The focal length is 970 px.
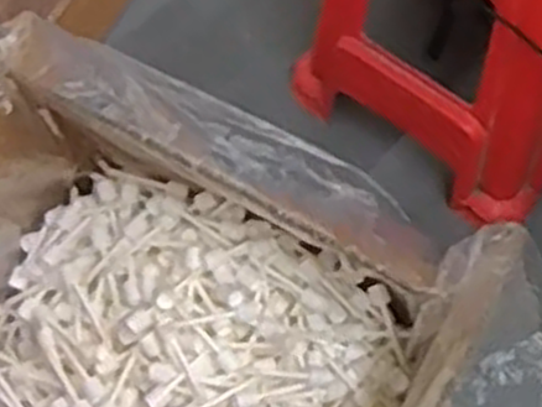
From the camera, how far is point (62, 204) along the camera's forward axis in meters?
1.008

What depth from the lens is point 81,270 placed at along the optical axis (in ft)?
3.182

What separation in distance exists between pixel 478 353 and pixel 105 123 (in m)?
0.360

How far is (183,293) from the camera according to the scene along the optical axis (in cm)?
92.9

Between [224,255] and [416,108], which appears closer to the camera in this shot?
[224,255]

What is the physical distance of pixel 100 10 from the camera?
4.424ft

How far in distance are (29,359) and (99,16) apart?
0.539 meters

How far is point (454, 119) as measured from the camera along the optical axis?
3.832 feet

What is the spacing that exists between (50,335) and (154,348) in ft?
0.374

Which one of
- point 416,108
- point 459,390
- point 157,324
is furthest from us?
point 416,108

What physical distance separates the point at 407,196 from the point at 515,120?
21.0cm

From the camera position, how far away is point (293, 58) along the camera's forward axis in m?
1.411

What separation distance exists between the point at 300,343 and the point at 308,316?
0.029 m

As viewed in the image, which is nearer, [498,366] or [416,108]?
[498,366]

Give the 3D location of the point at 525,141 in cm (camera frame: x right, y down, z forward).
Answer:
(31.0, -7.5, 116.1)

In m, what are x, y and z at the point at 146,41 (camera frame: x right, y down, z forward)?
(-0.178, -0.235, 1.424)

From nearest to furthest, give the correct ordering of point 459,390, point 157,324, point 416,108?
point 459,390 → point 157,324 → point 416,108

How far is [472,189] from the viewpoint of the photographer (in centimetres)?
122.7

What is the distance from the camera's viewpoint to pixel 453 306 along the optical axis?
760 mm

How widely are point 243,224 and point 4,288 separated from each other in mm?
245

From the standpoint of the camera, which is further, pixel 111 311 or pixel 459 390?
pixel 111 311

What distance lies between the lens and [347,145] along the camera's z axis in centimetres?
133.2

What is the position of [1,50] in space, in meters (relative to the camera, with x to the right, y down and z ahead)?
(-0.225, -0.130, 0.847)
